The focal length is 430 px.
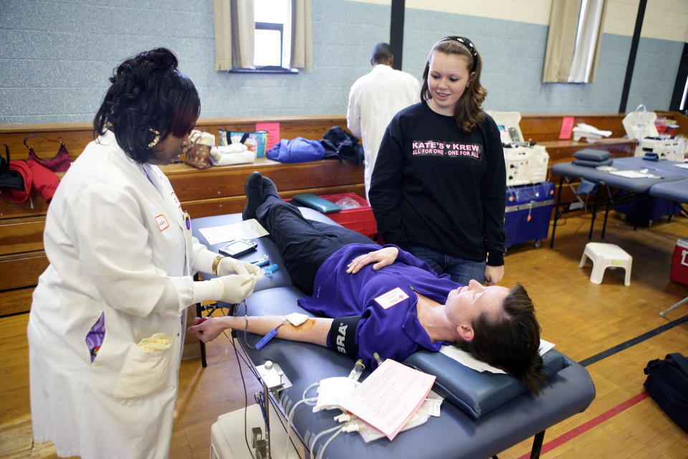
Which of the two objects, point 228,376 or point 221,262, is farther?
point 228,376

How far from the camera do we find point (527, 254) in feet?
12.4

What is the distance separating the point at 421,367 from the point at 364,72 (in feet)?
10.9

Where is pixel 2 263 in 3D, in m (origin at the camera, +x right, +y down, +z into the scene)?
(-2.05, 0.20, 2.56)

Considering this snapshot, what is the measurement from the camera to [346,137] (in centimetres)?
361

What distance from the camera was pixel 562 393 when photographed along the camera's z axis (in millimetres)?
1211

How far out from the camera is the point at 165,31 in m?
3.17

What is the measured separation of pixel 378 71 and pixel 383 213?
1.70 metres

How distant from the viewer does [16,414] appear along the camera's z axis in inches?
72.7

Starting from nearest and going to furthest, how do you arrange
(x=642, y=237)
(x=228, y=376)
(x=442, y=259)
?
(x=442, y=259) → (x=228, y=376) → (x=642, y=237)

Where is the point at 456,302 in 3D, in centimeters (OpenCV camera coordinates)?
(36, 23, 135)

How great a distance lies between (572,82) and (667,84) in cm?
232

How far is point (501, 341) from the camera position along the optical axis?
3.96 feet

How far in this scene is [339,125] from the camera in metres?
3.83

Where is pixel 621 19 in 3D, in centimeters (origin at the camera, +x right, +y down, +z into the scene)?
(362, -274, 557)

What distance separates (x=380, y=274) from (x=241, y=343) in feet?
1.78

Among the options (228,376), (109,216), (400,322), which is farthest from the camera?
(228,376)

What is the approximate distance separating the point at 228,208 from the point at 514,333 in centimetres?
241

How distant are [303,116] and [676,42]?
6.17 metres

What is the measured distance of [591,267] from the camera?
3516 millimetres

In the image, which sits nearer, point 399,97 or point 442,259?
point 442,259

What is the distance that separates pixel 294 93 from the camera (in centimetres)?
376

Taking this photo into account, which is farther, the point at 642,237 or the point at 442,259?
the point at 642,237
